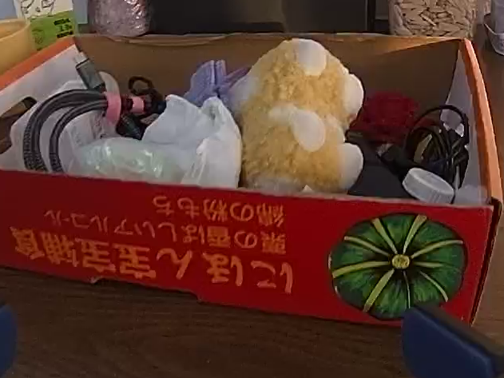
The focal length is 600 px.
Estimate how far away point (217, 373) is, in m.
0.25
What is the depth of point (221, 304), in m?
0.29
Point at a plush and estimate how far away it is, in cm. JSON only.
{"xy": [295, 106], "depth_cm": 29.4}
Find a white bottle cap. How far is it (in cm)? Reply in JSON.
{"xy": [419, 182], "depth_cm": 31.1}
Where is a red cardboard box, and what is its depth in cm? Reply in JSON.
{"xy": [295, 254], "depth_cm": 25.6}
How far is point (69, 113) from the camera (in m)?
0.36
